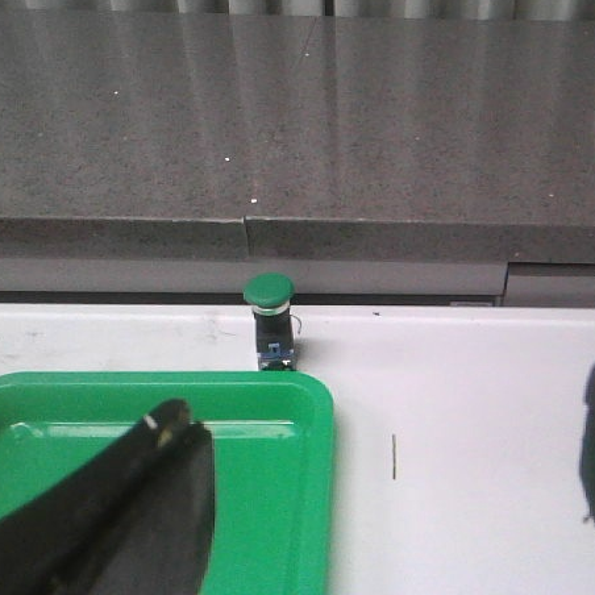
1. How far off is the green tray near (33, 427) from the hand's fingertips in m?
0.444 m.
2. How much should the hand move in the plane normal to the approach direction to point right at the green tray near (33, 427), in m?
0.255 m left, 0.205 m down.
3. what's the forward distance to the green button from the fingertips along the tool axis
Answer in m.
0.354 m.
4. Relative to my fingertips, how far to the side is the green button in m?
0.090 m left.
